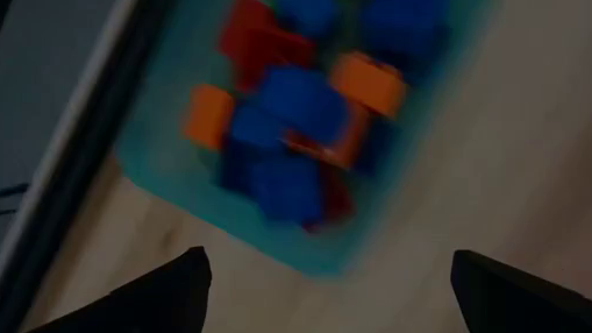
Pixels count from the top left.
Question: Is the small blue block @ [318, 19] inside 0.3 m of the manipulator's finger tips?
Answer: yes

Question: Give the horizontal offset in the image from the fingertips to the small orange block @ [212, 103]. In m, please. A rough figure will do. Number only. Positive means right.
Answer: -0.06

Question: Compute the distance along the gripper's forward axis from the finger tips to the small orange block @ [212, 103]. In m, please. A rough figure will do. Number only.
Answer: 0.12

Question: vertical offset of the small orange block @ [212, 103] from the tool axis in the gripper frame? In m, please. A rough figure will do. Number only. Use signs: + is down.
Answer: -0.04

